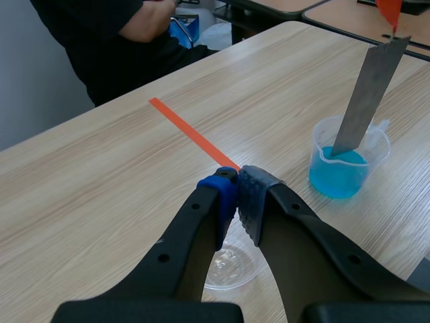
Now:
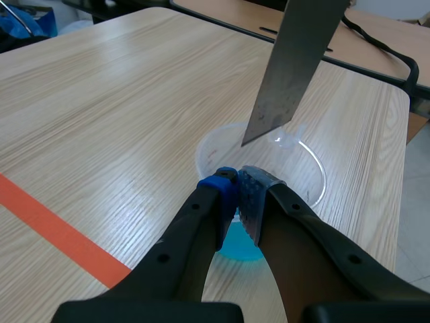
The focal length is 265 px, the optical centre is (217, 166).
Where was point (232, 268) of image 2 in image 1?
[323, 202]
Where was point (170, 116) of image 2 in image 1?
[294, 109]
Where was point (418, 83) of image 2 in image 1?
out of view
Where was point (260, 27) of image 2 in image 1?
[382, 35]
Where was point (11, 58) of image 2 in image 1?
[196, 66]
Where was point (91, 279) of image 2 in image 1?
hidden
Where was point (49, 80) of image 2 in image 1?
[218, 81]
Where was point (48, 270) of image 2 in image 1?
hidden
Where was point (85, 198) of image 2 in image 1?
[241, 152]
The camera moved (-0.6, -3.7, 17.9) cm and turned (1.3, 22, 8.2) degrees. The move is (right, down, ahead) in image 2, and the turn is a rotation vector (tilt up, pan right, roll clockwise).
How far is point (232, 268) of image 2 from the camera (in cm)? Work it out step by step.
Match in image 1: (323, 202)
Lens distortion: small
Corrected for the turn = (323, 202) rotated by (-1.3, -22, -8.2) degrees = (221, 198)
Disparity in y = 198 - 268 = -70 px
Pixels from centre = 198 - 166 = 32 px
Depth = (focal length * move down - pixels from centre * move ahead) / disparity = (265 * (-3.7) - 32 * 17.9) / (-70) = (-980.5 - 572.8) / (-70) = -1553.3 / (-70) = 22.2 cm
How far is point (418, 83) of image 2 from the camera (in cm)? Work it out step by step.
Match in image 1: out of view, so can't triangulate
Estimated depth ≈ 51.5 cm
